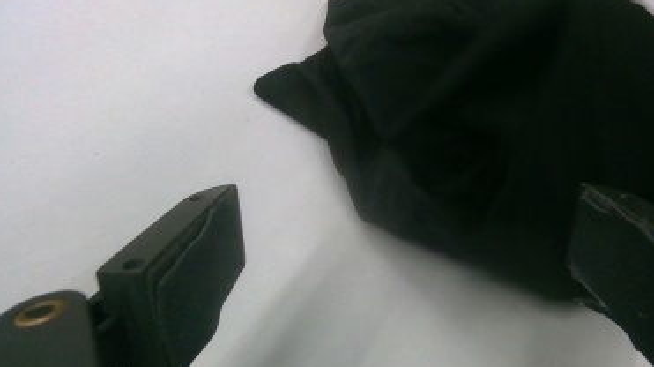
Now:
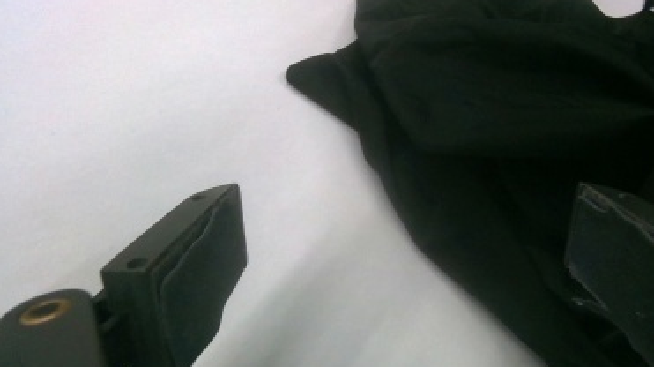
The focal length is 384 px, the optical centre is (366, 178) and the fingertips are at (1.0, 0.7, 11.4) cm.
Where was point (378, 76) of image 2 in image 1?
[348, 75]
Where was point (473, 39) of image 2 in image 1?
[441, 31]
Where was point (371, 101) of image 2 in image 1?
[341, 109]
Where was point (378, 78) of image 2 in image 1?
[348, 77]
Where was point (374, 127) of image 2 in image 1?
[342, 134]
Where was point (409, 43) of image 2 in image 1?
[380, 36]
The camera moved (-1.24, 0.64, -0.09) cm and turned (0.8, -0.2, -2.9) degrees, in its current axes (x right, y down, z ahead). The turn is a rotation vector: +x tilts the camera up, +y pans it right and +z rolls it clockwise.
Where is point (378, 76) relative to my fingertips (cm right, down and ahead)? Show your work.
In image 1: (348, 75)
Lens distortion: small
Corrected for the turn = (348, 75) rotated by (-0.8, 0.2, 2.9) degrees = (354, 80)
Parallax in x = 354 - 378 = -24 px
Pixels from centre = 354 - 366 = -12 px
Depth = (focal length · move right - pixels from centre · move ahead) / parallax = (384 · (-1.24) - (-12) · (-0.09)) / (-24) = (-476.16 - 1.08) / (-24) = -477.24 / (-24) = 19.9 cm
Right of the camera = (x - centre x) · depth / focal length = (378 - 366) · 19.9 / 384 = 0.6 cm
Down from the camera = (y - centre y) · depth / focal length = (76 - 178) · 19.9 / 384 = -5.3 cm
Offset = (right, down, depth) - fingertips = (0.6, -5.3, 19.9) - (1.0, 0.7, 11.4) = (-0.4, -6.0, 8.5) cm
Is that point where the fingertips would close? no
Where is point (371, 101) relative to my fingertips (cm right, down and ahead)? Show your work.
In image 1: (341, 109)
Lens distortion: small
Corrected for the turn = (341, 109) rotated by (-0.8, 0.2, 2.9) degrees = (346, 113)
Parallax in x = 346 - 371 = -25 px
Pixels from centre = 346 - 366 = -20 px
Depth = (focal length · move right - pixels from centre · move ahead) / parallax = (384 · (-1.24) - (-20) · (-0.09)) / (-25) = (-476.16 - 1.8) / (-25) = -477.96 / (-25) = 19.1 cm
Right of the camera = (x - centre x) · depth / focal length = (371 - 366) · 19.1 / 384 = 0.2 cm
Down from the camera = (y - centre y) · depth / focal length = (101 - 178) · 19.1 / 384 = -3.8 cm
Offset = (right, down, depth) - fingertips = (0.2, -3.8, 19.1) - (1.0, 0.7, 11.4) = (-0.8, -4.5, 7.7) cm
Is that point where the fingertips would close? no
